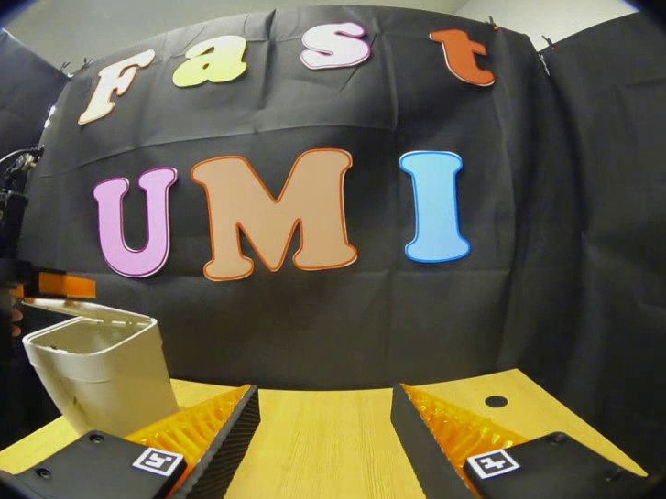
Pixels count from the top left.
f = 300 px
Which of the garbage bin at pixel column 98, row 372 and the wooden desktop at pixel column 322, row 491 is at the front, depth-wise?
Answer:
It's the garbage bin.
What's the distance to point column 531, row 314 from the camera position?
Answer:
About 66.1cm.
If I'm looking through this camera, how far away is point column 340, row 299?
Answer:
Roughly 66.3cm.
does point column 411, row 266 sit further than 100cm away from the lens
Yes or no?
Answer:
no
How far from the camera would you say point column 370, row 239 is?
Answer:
About 66.1cm from the camera.
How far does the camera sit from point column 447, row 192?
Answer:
66.1cm, roughly.
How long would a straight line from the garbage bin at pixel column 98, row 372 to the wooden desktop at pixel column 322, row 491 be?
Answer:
About 36.3cm, straight-line.
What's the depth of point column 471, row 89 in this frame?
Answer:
It's roughly 66.3cm from the lens.
